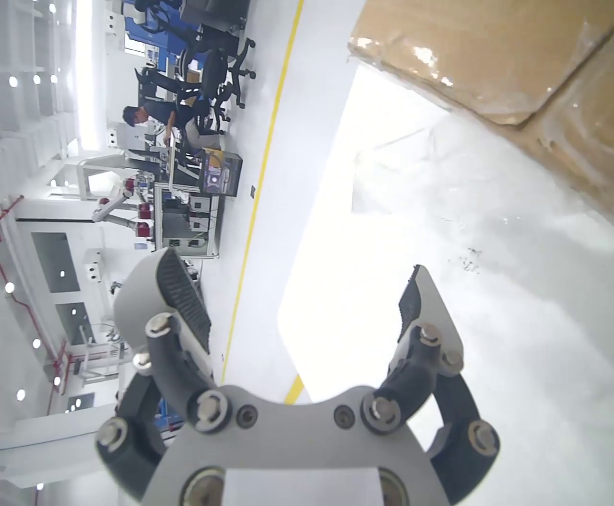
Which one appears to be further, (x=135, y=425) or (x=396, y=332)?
(x=396, y=332)

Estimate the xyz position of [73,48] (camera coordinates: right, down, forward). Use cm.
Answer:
(-399.8, -366.8, 350.4)

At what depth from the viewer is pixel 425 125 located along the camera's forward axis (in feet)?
0.837

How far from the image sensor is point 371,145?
323 mm

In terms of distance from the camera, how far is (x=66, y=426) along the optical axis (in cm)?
392.7

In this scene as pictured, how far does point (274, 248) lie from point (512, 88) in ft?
6.350

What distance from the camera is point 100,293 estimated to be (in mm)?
4902

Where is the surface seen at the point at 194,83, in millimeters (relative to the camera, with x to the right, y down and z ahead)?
(-1272, -2092, 2675)

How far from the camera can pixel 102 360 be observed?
4893 millimetres

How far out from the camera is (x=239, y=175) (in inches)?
107.48

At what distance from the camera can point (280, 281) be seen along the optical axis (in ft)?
6.237

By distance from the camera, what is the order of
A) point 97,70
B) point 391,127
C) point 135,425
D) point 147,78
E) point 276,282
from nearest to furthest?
point 135,425 < point 391,127 < point 276,282 < point 147,78 < point 97,70

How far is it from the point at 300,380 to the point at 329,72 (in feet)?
6.748

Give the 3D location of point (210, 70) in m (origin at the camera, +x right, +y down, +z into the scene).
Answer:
(-0.906, -1.889, 2.241)

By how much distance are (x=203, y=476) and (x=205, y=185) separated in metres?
2.987

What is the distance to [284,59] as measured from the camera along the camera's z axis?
5.869ft

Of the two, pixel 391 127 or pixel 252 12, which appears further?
pixel 252 12

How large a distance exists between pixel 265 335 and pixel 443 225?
84.27 inches

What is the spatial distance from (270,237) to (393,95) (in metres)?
1.809

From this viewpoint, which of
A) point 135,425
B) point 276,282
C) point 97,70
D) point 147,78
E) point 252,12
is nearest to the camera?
point 135,425

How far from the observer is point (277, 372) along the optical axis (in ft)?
6.499

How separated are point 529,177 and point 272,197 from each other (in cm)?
193.1

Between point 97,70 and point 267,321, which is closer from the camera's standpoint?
point 267,321
